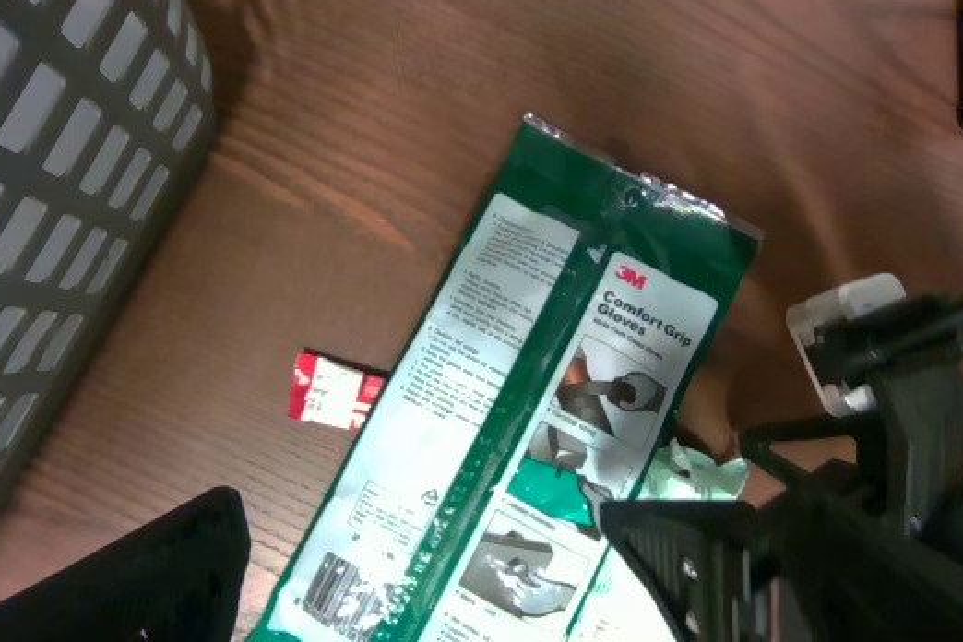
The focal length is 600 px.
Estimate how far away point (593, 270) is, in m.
0.309
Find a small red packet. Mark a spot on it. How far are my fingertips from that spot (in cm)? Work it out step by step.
Where the fingertips would meet: pixel (508, 524), depth ≈ 9.5 cm
Small red packet: pixel (334, 386), depth ≈ 30.9 cm
Ahead = object depth - fingertip depth = 30.9 - 9.5 = 21.4 cm
Right of the fingertips ≈ -9.2 cm
Down from the fingertips ≈ 0.5 cm
Distance = √(ahead² + right² + down²) = √(21.4² + (-9.2)² + 0.5²) = 23.3 cm
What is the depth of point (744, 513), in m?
0.195
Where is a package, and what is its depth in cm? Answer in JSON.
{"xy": [454, 548], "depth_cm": 28.5}
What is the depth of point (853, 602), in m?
0.078
